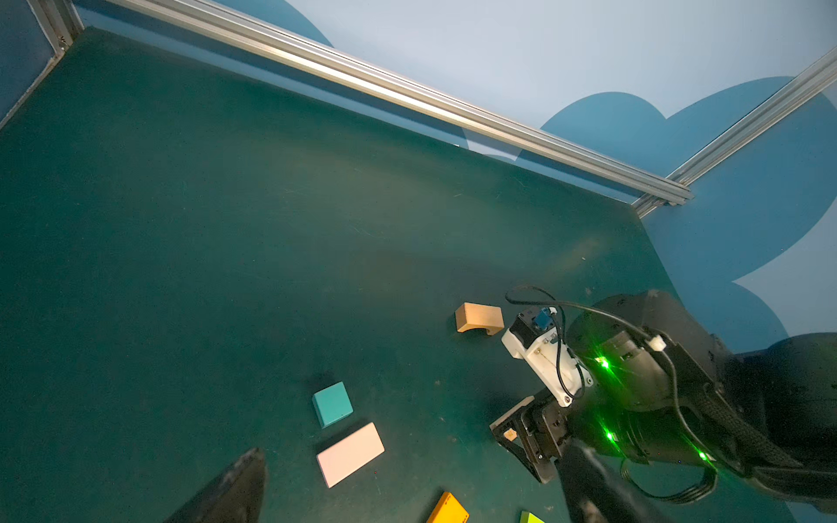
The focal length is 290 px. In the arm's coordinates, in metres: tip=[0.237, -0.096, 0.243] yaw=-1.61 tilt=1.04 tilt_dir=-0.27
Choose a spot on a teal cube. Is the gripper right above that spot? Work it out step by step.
Teal cube: at (332, 405)
Spot straight below the gripper: (323, 469)
Offset right in the image: about 0.000 m
Offset up in the image: about 0.050 m
Image right, in the arm's axes = (cos(yaw), sin(yaw)) = (cos(-1.61), sin(-1.61)) = (-0.039, -0.999)
Image up, in the arm's axes = (-sin(yaw), cos(yaw)) = (0.999, -0.039)
Move = offset right * image right + offset up * image up = 0.000 * (-0.039, -0.999) + 0.050 * (0.999, -0.039) = (0.050, -0.002) m
Target = tip + move = (0.237, -0.096) + (0.050, -0.002) = (0.287, -0.098) m
Length of the move = sqrt(0.050^2 + (-0.002)^2) = 0.050 m
Lined up (within 0.02 m)? 0.050 >= 0.02, so no
